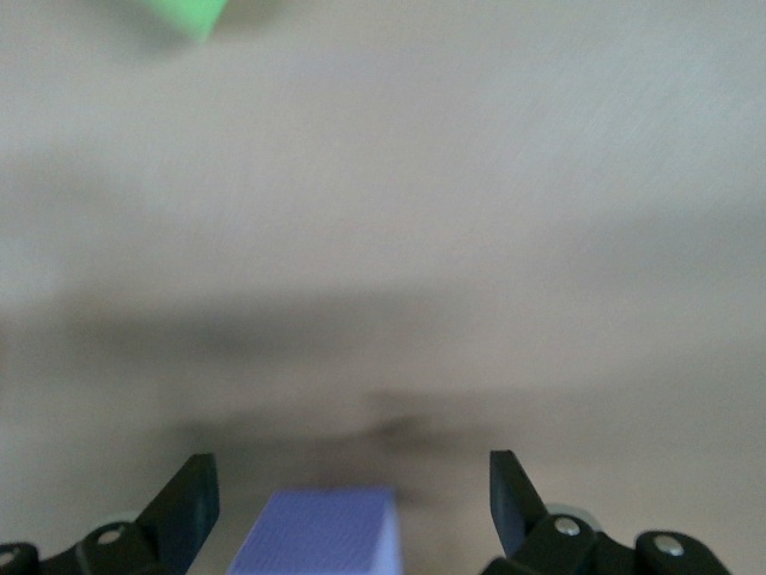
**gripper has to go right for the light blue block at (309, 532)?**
No.

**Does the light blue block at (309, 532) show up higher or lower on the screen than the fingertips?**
Lower.

